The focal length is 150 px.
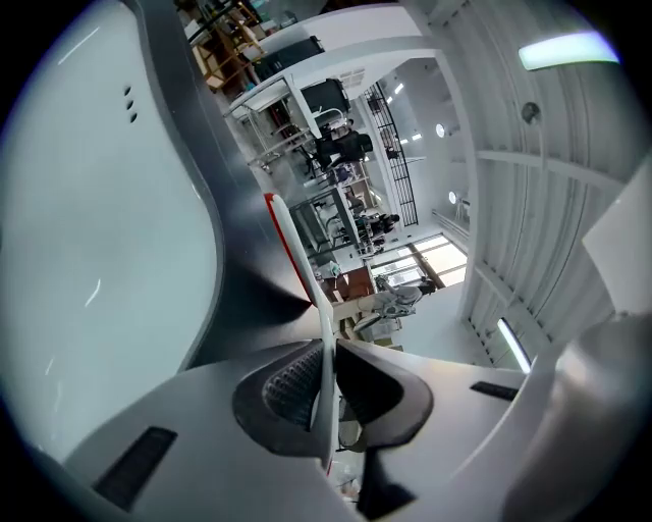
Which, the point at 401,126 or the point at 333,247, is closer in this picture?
the point at 333,247

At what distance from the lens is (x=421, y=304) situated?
12.538 feet

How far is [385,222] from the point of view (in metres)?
2.973

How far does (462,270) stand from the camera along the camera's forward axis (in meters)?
4.096

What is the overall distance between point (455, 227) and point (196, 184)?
22.098 ft

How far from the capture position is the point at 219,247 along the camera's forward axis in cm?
9.9

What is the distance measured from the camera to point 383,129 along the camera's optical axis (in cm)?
488.6

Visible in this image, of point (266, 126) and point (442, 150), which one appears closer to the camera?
point (266, 126)

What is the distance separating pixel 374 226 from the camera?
313.5 centimetres

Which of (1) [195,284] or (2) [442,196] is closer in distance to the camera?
(1) [195,284]

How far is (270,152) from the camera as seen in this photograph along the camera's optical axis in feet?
4.255

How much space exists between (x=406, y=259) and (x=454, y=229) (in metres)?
2.181

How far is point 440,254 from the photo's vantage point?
4.888 metres

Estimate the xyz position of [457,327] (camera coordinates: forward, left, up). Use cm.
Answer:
(290.5, -314.0, -157.0)

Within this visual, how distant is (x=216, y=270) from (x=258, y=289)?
42mm

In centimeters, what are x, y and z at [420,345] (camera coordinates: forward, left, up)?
(311.1, -221.1, -197.1)

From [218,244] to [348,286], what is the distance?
226.9 cm

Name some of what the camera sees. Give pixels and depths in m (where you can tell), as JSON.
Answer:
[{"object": "dark countertop", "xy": [256, 275], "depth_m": 0.129}, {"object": "squeegee", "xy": [291, 241]}, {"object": "basin", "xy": [101, 205]}]
